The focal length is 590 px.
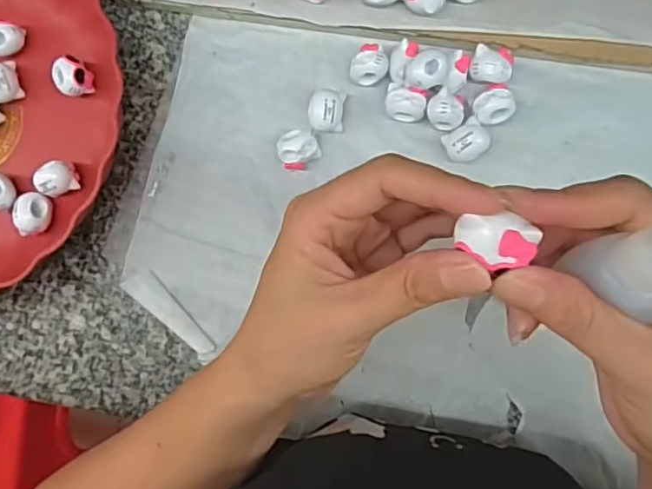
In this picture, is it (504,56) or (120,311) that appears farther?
(120,311)

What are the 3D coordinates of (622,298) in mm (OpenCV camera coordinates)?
(89, 16, 181)

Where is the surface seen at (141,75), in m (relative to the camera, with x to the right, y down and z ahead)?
(-0.124, -0.113, 0.385)

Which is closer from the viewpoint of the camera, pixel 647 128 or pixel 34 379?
pixel 647 128

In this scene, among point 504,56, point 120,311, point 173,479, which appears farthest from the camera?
point 120,311

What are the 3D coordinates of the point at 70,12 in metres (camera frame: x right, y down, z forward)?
(-0.171, -0.155, 0.380)

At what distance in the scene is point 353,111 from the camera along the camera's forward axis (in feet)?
1.195

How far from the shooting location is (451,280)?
0.191 meters

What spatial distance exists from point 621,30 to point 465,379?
22.3cm

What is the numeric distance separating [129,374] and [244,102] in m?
0.188

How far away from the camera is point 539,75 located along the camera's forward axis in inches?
13.98

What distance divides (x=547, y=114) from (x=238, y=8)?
20.4 centimetres

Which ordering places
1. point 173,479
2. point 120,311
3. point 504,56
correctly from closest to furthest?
point 173,479
point 504,56
point 120,311

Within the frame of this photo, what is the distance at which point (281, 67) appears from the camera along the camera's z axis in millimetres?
371

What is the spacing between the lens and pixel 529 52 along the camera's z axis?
0.344m

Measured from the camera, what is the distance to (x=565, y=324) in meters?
0.187

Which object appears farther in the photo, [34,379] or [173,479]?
[34,379]

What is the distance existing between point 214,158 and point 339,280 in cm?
19.6

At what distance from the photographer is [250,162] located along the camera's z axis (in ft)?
1.225

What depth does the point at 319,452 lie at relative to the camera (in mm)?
277

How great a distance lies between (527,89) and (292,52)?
14.9 cm

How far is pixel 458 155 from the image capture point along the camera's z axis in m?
0.345

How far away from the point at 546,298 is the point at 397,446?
13.5 cm
